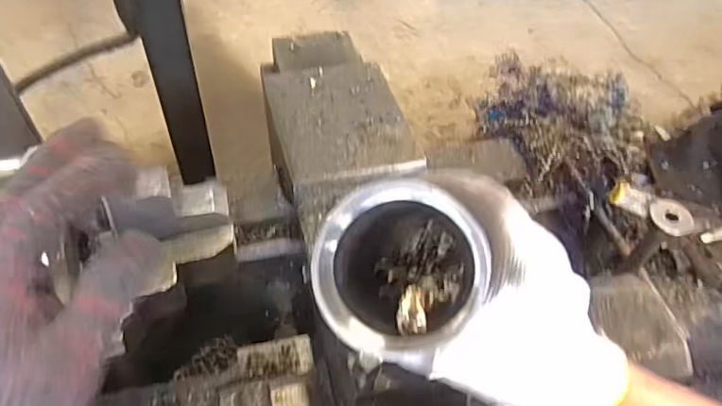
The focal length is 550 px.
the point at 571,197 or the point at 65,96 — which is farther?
the point at 65,96

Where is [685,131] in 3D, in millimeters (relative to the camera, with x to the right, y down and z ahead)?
(450, -99, 763)

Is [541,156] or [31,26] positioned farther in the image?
[31,26]

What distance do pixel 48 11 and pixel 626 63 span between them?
2.292 meters

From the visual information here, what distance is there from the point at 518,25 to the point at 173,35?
1811 millimetres

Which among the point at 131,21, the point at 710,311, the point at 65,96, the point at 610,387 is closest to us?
the point at 610,387

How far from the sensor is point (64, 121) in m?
2.040

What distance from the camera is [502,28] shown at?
7.866 ft

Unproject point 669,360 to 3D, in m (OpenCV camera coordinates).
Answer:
(0.302, 0.154, 0.539)

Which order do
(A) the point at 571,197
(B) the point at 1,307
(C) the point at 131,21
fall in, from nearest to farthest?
1. (B) the point at 1,307
2. (A) the point at 571,197
3. (C) the point at 131,21

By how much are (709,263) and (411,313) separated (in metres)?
0.681

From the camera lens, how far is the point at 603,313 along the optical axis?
1.870 ft

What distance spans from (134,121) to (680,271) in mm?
1865

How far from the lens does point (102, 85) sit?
6.672 ft

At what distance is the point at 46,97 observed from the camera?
197.7 cm

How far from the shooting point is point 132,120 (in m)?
2.042

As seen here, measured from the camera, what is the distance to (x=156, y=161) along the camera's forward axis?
2.099 metres

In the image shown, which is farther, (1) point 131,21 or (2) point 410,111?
(2) point 410,111

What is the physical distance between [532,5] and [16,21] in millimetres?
2107

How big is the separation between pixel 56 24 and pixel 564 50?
2054mm

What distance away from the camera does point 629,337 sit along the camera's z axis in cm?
55.0

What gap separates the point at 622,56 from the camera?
2.102m

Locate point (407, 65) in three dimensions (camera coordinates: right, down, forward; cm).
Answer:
(19.8, -58.2, 233.1)
